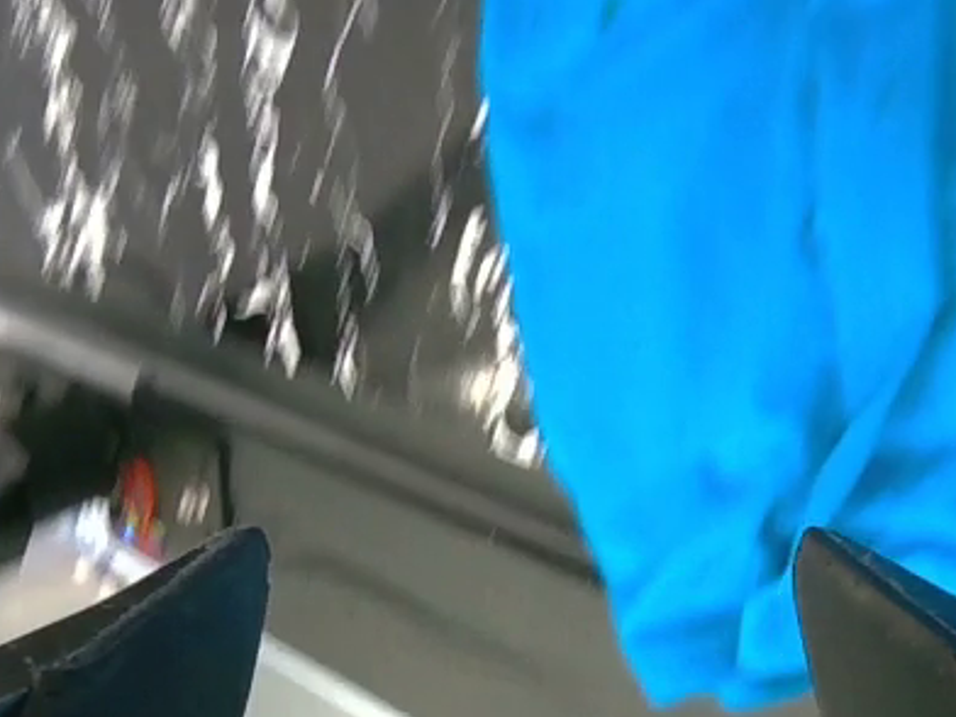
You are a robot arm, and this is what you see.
After a 8 centimetres push forward along its pointing axis, is the end effector still shy of the blue cloth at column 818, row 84?

yes

Work out how far left or right the blue cloth is from the claw. Measure in cm.

right: 7.9

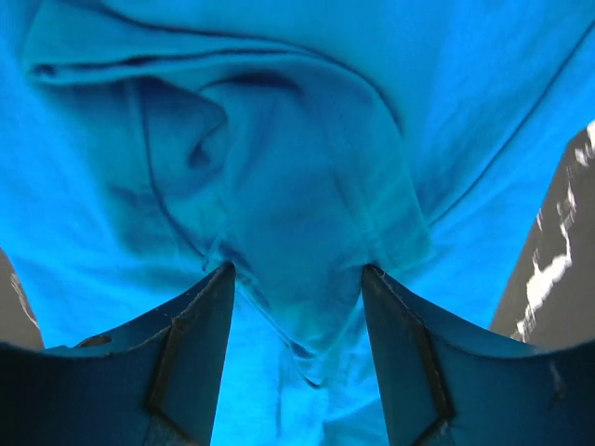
After a 7 centimetres push forward along its pointing axis, is the end effector still shy of the blue cloth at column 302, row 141?

no

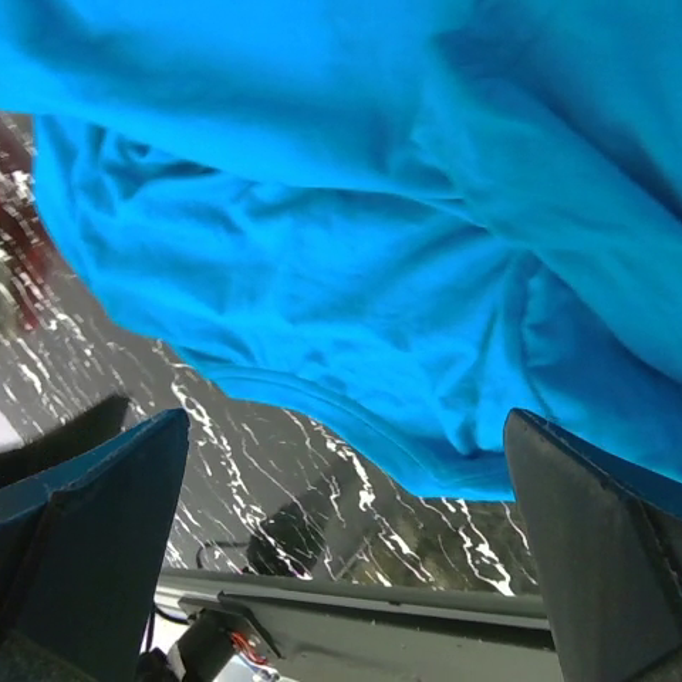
After a 20 centimetres push forward along its pointing axis, is the end effector still shy of the blue cloth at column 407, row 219?

no

